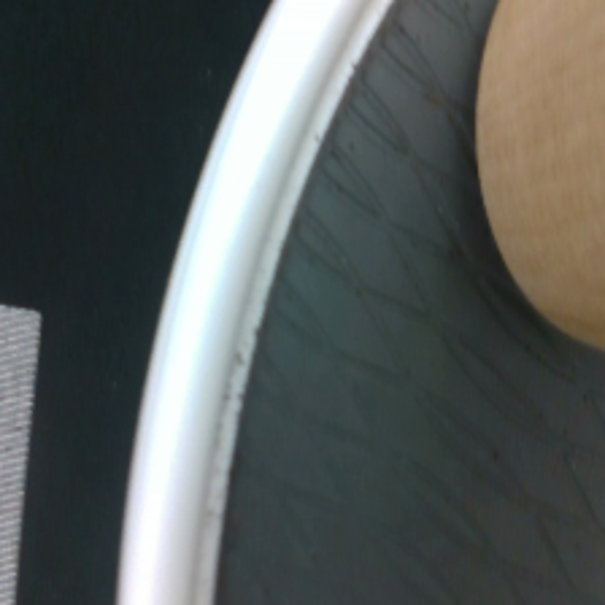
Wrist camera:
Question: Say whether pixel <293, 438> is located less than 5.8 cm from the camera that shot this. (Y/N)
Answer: N.

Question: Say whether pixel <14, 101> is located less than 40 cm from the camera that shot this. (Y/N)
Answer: Y.

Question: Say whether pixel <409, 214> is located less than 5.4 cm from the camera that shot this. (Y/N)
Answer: N.

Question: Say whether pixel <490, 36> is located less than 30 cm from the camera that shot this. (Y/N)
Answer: Y.

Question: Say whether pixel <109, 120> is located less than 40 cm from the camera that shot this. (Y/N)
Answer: Y.

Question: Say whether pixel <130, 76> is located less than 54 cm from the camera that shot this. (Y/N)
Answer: Y.

